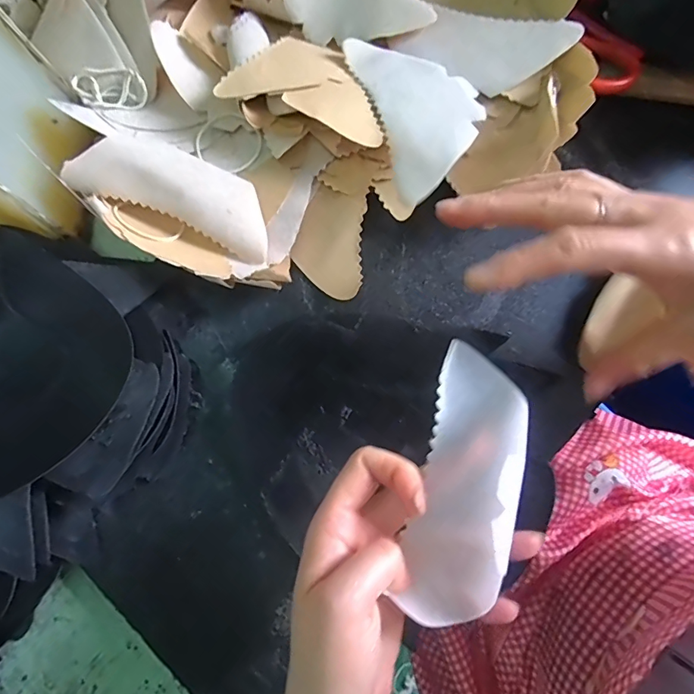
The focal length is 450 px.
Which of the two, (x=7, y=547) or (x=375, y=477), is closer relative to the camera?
(x=375, y=477)

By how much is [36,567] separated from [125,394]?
0.117 m

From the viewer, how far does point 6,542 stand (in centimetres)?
26.7

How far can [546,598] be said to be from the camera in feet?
1.175

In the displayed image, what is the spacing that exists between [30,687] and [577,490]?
1.412ft

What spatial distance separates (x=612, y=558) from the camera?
0.344m

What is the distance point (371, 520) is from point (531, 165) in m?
0.249

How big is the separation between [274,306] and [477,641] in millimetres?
340

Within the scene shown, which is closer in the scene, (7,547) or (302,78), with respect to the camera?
(7,547)

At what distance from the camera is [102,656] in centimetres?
31.0

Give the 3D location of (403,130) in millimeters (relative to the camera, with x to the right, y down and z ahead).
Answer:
(38, -146, 301)

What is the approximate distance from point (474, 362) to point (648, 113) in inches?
11.23

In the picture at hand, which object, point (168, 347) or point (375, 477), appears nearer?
point (375, 477)

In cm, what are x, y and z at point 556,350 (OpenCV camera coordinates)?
(15.4, 0.2, 33.0)

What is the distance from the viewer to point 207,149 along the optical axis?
335mm

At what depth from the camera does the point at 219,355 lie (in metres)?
0.324

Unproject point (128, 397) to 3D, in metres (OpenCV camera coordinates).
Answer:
(-0.139, 0.032, 0.280)

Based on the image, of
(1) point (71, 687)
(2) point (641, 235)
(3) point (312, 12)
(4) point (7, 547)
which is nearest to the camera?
(2) point (641, 235)

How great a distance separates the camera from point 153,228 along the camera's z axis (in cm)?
32.2

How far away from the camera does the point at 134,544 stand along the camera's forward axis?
0.297 m

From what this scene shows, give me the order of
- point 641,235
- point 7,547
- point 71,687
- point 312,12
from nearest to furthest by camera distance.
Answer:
point 641,235 < point 7,547 < point 71,687 < point 312,12

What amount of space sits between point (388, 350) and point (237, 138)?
0.646 ft

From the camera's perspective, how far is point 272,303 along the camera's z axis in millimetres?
332
